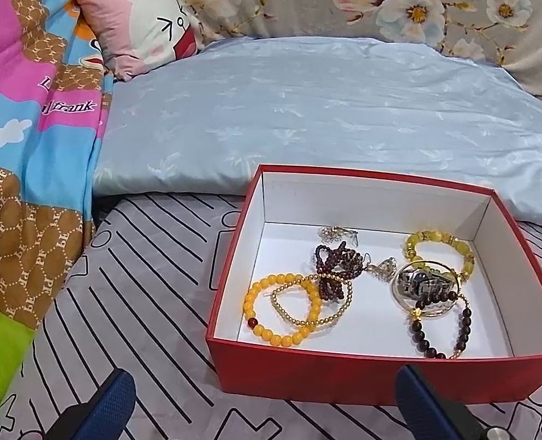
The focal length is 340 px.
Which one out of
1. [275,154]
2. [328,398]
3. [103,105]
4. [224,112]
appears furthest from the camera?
[103,105]

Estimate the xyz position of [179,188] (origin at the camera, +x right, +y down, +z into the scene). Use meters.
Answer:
(-0.099, -0.036, 0.358)

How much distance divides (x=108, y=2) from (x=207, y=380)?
84.9 cm

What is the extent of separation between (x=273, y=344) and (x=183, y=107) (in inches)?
16.36

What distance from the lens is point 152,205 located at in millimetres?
362

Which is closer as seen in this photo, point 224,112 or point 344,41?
point 224,112

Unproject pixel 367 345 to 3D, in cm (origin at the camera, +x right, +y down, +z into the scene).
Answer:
(7.0, 8.8, 22.3)

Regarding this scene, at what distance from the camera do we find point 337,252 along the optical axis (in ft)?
0.92

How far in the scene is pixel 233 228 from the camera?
328mm

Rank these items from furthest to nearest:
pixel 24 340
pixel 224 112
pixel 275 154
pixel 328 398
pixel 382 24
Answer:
pixel 382 24, pixel 224 112, pixel 275 154, pixel 24 340, pixel 328 398

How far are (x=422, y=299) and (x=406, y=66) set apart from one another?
2.529 ft

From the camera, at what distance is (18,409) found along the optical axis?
16.8cm

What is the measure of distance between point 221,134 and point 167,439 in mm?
346

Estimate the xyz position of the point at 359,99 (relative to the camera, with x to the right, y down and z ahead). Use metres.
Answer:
(0.151, -0.210, 0.538)

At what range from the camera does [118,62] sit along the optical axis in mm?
698

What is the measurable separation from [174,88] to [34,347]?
52.7 centimetres

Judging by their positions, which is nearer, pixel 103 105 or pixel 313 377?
pixel 313 377

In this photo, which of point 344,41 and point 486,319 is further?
point 344,41

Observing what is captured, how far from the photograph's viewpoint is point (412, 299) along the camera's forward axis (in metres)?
0.25

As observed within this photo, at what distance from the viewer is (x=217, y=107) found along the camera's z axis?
49.7 centimetres

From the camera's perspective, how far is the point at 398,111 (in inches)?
19.76

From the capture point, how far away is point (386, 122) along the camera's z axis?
0.46 meters

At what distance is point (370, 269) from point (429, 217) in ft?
0.29
